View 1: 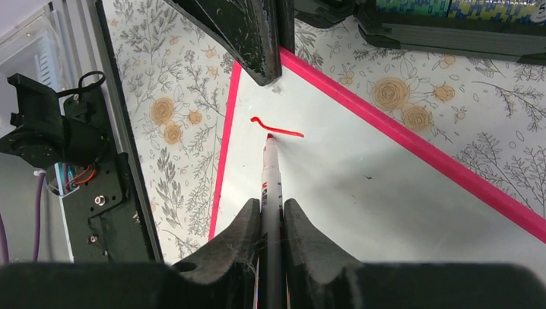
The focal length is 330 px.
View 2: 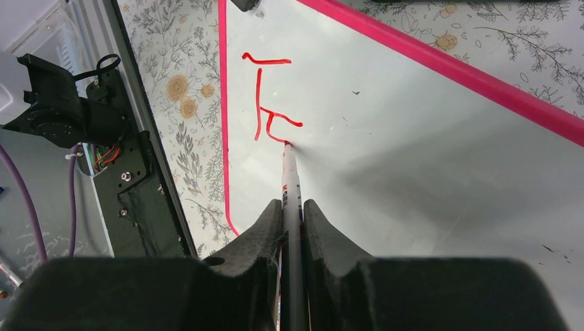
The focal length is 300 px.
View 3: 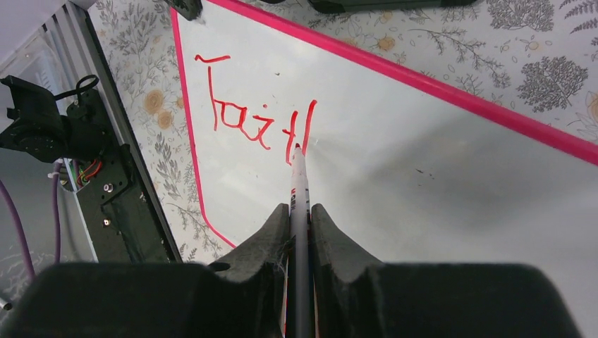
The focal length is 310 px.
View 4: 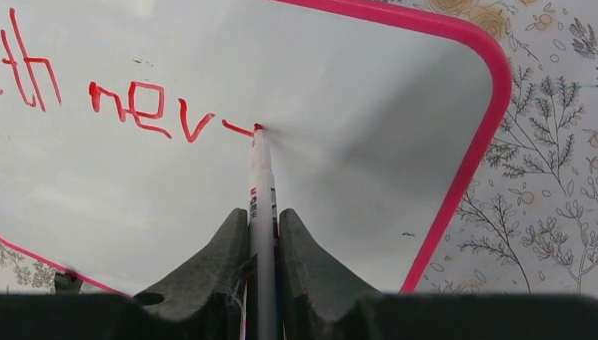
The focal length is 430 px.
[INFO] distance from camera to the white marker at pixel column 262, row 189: 0.149 m
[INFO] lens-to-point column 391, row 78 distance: 0.159 m
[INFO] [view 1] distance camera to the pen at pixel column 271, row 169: 0.166 m
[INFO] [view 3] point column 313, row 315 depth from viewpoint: 0.088 m
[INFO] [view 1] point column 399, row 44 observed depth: 0.362 m
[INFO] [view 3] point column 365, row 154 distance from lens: 0.182 m
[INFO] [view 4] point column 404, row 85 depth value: 0.159 m
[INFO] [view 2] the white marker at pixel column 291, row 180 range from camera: 0.156 m
